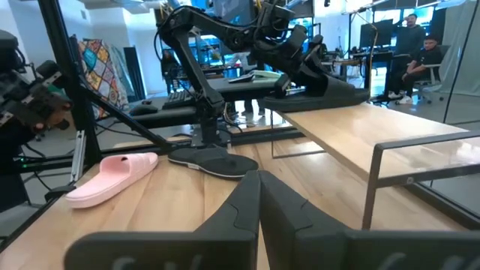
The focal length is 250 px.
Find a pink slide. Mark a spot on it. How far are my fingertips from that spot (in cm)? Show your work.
Where the fingertips would meet: at (261, 177), depth ≈ 10.9 cm
Pink slide: at (124, 168), depth ≈ 59.2 cm
Forward = object depth − fingertip depth = 59.2 − 10.9 = 48.3 cm
Right of the fingertips ≈ -28.7 cm
Down from the fingertips ≈ 6.0 cm
Total distance = √(forward² + right² + down²) = √(48.3² + (-28.7)² + 6.0²) = 56.5 cm
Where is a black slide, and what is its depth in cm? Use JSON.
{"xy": [227, 166], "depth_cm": 58.1}
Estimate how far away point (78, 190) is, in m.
0.519
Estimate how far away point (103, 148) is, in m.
0.801
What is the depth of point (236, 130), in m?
0.867
